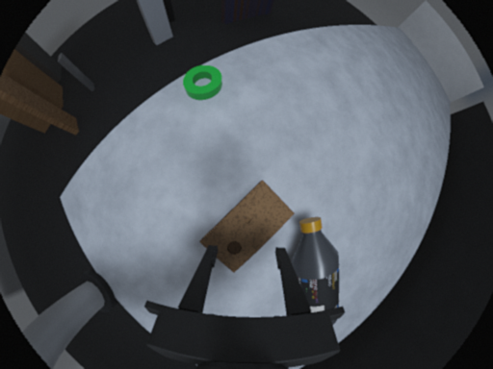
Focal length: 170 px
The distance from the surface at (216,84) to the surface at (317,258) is 28.5 cm.
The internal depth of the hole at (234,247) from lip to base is 1.1 cm.
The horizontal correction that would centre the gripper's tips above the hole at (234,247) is 2.5 cm.
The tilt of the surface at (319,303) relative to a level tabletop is 24°.
